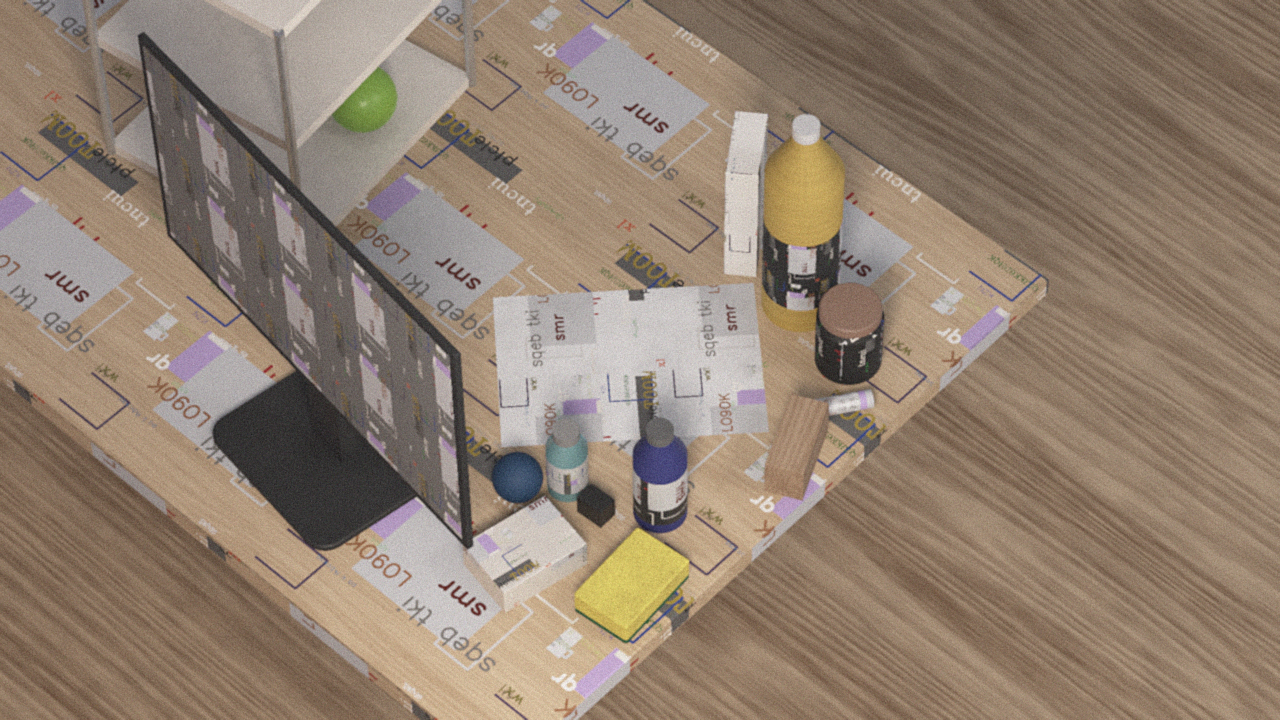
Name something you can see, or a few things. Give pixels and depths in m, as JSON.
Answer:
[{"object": "ball", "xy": [517, 477], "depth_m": 4.750}, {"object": "bottle", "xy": [801, 226], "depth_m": 4.780}]

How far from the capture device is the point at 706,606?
5780 mm

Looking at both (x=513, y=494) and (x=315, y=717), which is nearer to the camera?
(x=513, y=494)

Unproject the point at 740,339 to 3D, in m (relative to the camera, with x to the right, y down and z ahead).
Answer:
(0.113, -0.023, 4.926)

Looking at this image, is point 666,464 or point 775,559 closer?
point 666,464

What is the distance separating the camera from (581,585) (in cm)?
468.9

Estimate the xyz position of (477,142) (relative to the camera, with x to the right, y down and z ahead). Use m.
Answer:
(-0.190, -0.254, 5.103)

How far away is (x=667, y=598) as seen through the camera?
4710mm

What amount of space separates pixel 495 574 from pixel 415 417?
256 mm

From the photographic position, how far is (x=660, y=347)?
4920 millimetres

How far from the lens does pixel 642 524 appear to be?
476.6 centimetres

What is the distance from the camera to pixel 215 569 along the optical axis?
582.1 centimetres

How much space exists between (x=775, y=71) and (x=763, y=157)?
4.800ft

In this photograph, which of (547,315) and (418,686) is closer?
(418,686)

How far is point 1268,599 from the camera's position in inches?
227.55

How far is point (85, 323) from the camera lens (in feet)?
16.230

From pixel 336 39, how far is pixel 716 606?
118.0 centimetres

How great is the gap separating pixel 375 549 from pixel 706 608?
3.590ft
